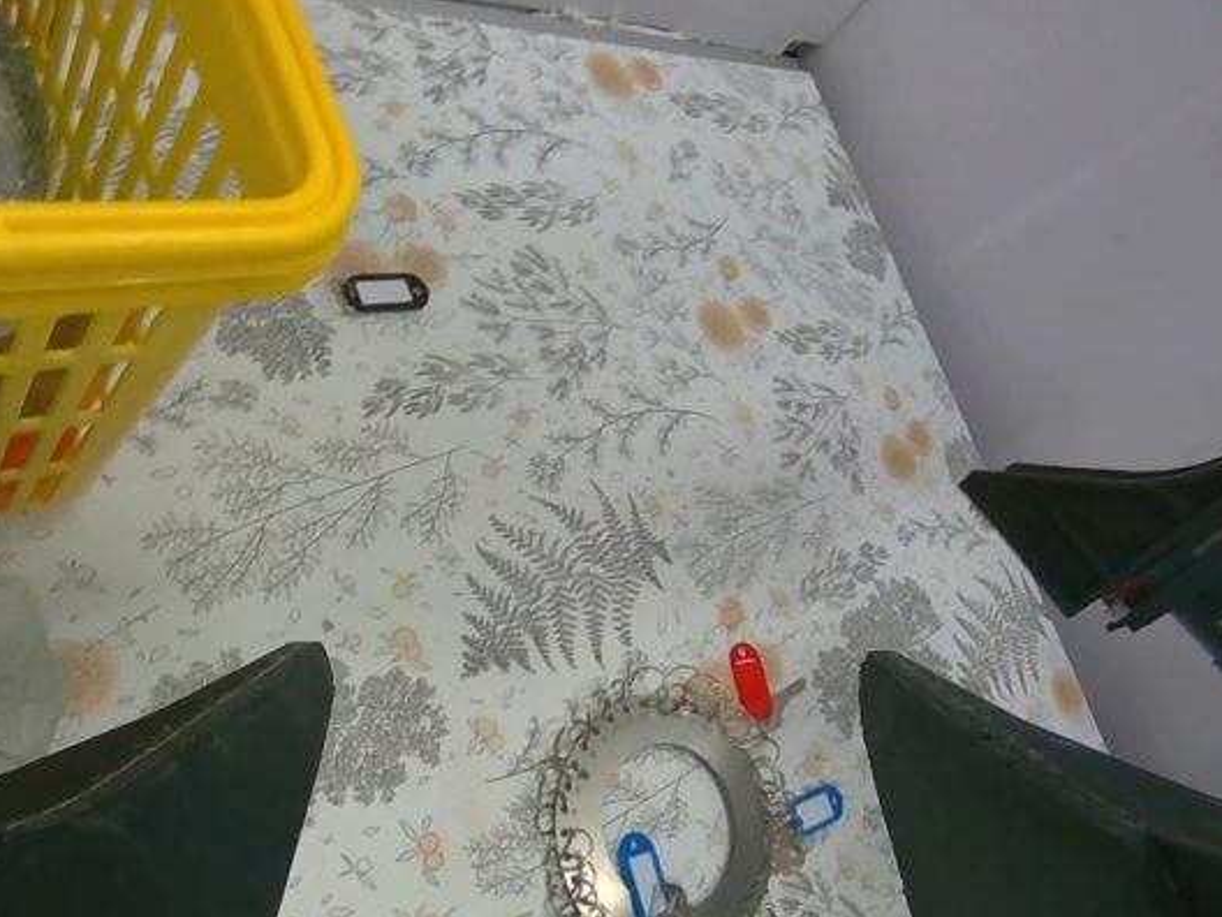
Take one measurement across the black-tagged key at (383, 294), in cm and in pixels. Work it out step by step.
Real span ≈ 4.9 cm
Endpoints: (341, 294), (429, 294)
Span in the image = 429 - 341 = 88 px
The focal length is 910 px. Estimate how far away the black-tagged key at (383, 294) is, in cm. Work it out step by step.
Depth = focal length * real span / span in the image = 910 * 4.9 / 88 = 50.7 cm
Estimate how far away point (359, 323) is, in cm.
47.8
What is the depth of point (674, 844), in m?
0.486
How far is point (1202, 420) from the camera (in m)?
0.663
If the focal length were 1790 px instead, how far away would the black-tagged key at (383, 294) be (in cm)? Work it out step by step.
Depth = focal length * real span / span in the image = 1790 * 4.9 / 88 = 99.7 cm
